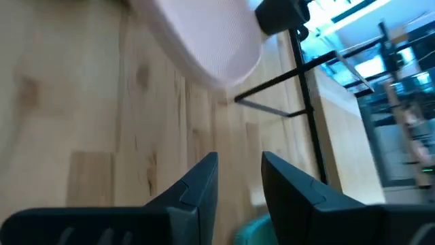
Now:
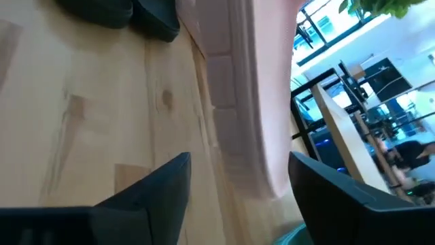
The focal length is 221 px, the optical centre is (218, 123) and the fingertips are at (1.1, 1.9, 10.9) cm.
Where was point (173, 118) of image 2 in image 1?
[148, 97]
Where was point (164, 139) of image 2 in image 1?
[133, 122]
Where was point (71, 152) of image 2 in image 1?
[19, 139]
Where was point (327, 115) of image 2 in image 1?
[317, 105]
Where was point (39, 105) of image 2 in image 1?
out of view
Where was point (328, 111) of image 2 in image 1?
[320, 101]
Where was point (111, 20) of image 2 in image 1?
out of view
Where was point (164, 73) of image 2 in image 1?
[141, 48]
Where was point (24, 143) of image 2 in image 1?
out of view
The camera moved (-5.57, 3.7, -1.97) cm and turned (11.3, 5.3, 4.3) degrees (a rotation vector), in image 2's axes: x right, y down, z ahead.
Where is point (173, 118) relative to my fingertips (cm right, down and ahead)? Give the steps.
In image 1: (148, 97)
Lens distortion: small
With the camera's turn undone = (148, 97) rotated by (-11.3, -5.3, -4.3) degrees = (125, 147)
Shift in x = 125 − 173 = -48 px
Pixels from centre = 125 − 218 = -93 px
Depth = (focal length × move right − pixels from centre × move ahead) ÷ shift = (221 × (-5.57) − (-93) × (-1.97)) ÷ (-48) = (-1230.97 − 183.21) ÷ (-48) = -1414.18 ÷ (-48) = 29.5 cm
Right of the camera = (x − centre x) × depth ÷ focal length = (173 − 218) × 29.5 ÷ 221 = -6.0 cm
Down from the camera = (y − centre y) × depth ÷ focal length = (118 − 123) × 29.5 ÷ 221 = -0.7 cm
Offset = (right, down, depth) − fingertips = (-6.0, -0.7, 29.5) − (1.1, 1.9, 10.9) = (-7.1, -2.6, 18.6) cm
Would closing now pinch that exact spot? no
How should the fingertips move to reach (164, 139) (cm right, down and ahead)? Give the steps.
In image 1: (133, 122)
Lens distortion: small
With the camera's turn undone = (133, 122) rotated by (-11.3, -5.3, -4.3) degrees = (108, 175)
Shift in x = 108 − 164 = -56 px
Pixels from centre = 108 − 218 = -110 px
Depth = (focal length × move right − pixels from centre × move ahead) ÷ shift = (221 × (-5.57) − (-110) × (-1.97)) ÷ (-56) = (-1230.97 − 216.7) ÷ (-56) = -1447.67 ÷ (-56) = 25.9 cm
Right of the camera = (x − centre x) × depth ÷ focal length = (164 − 218) × 25.9 ÷ 221 = -6.3 cm
Down from the camera = (y − centre y) × depth ÷ focal length = (139 − 123) × 25.9 ÷ 221 = 1.9 cm
Offset = (right, down, depth) − fingertips = (-6.3, 1.9, 25.9) − (1.1, 1.9, 10.9) = (-7.4, 0.0, 15.0) cm
Would closing now pinch that exact spot? no
